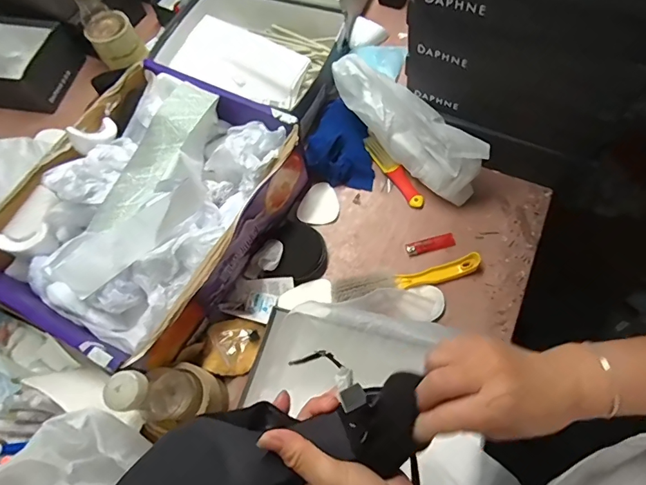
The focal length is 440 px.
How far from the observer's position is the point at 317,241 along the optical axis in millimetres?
697

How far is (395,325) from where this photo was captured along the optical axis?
554 millimetres

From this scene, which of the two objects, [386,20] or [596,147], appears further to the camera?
[386,20]

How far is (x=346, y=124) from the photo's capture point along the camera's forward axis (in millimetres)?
774

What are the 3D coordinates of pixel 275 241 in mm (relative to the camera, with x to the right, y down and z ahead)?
(-72, -1, 684)

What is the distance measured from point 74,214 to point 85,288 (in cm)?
13.4

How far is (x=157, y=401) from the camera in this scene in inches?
22.86

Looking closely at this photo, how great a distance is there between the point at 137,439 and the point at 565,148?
67.9cm

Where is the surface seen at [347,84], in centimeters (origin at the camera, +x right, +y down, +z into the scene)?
(4.1, -25.8, 70.4)

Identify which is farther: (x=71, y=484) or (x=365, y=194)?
(x=365, y=194)

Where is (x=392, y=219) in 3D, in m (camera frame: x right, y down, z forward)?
(0.119, -0.039, 0.728)

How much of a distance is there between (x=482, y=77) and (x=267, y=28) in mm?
478

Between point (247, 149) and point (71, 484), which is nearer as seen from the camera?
point (71, 484)

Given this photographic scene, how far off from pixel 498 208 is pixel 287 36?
52.7cm

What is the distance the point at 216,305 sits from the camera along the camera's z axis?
655 millimetres

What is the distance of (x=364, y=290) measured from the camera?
0.638m

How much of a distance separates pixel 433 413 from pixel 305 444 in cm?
9.3

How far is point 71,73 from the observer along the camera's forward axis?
0.929 meters

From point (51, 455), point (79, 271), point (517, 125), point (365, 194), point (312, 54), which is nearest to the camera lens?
point (51, 455)

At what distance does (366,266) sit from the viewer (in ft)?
2.287

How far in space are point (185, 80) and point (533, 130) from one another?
53.2cm

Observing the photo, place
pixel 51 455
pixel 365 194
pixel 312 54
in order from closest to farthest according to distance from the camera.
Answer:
pixel 51 455 < pixel 365 194 < pixel 312 54

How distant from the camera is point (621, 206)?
98.4 centimetres
